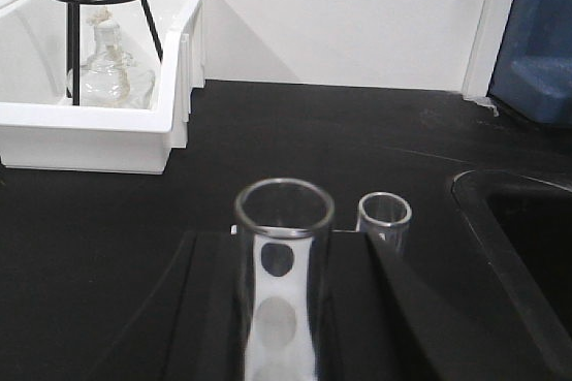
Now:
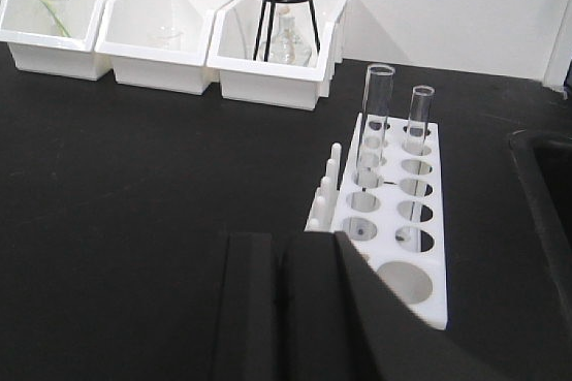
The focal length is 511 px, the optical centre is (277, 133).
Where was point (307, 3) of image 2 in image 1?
[138, 3]
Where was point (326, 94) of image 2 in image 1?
[183, 143]
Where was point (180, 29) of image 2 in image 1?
out of view
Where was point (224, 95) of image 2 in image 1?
[6, 163]
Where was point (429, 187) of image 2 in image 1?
out of view
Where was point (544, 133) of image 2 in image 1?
[492, 173]
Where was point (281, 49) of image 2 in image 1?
[104, 77]
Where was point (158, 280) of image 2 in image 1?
out of view
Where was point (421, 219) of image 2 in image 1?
out of view
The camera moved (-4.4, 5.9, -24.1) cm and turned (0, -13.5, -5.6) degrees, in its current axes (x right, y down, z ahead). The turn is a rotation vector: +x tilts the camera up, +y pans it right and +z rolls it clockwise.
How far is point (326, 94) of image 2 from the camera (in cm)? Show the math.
Match in image 1: (183, 143)
Lens distortion: small
Corrected for the turn = (183, 143) rotated by (0, 13.5, 5.6) degrees = (304, 140)
Shift in y = 140 − 94 = 46 px
Pixels from centre = 140 − 133 = 7 px
Depth = (focal length × move down − pixels from centre × move ahead) / shift = (511 × 5.9 − 7 × (-24.1)) / 46 = (3014.9 − (-168.7)) / 46 = 3183.6 / 46 = 69.2 cm
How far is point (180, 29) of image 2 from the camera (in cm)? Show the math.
Match in image 1: out of view, so can't triangulate
Depth ≈ 87.8 cm
